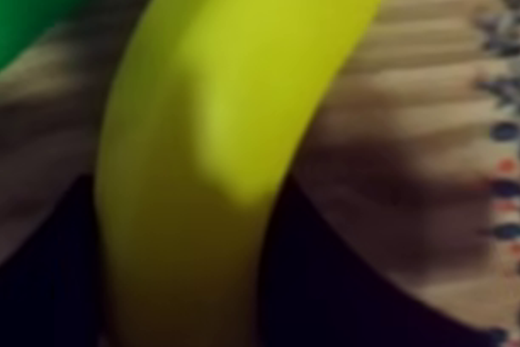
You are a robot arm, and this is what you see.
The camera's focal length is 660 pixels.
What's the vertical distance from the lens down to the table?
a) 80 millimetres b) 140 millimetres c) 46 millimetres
b) 140 millimetres
